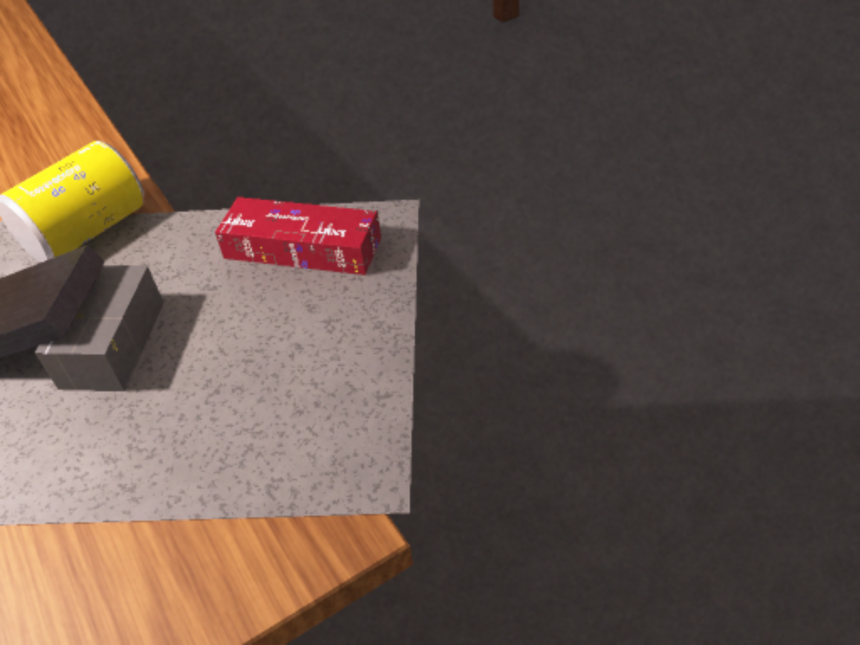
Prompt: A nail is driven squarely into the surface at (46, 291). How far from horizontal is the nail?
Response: 68°.

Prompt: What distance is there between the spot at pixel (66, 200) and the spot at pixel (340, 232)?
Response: 25 centimeters.

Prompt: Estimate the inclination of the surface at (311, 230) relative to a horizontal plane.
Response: 0°.

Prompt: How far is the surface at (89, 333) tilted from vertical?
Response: 90°.

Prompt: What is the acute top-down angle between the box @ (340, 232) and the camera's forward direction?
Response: 72°.

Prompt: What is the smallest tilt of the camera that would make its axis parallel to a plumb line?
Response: 44°.

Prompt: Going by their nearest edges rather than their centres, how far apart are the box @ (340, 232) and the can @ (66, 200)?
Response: 10 centimeters.

